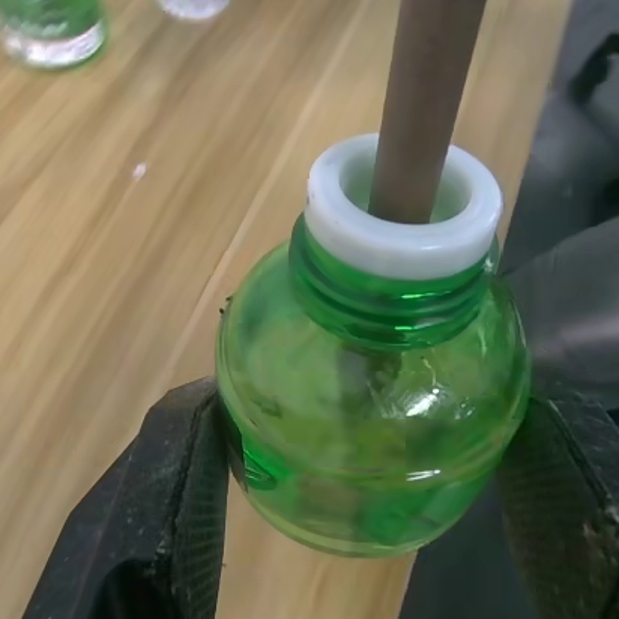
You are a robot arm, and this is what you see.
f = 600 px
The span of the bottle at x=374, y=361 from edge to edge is 4.1 centimeters.
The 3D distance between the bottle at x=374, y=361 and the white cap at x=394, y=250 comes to 1.6 centimeters.
